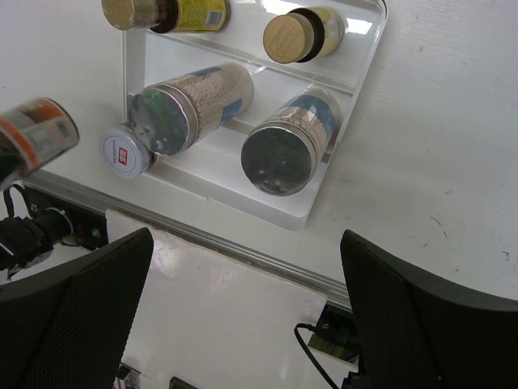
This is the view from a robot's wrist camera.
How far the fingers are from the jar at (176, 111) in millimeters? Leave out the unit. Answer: 141
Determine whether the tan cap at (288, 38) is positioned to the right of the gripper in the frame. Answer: Yes
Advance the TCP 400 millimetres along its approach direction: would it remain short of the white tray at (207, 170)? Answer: No
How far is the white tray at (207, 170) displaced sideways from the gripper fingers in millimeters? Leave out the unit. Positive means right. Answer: -68
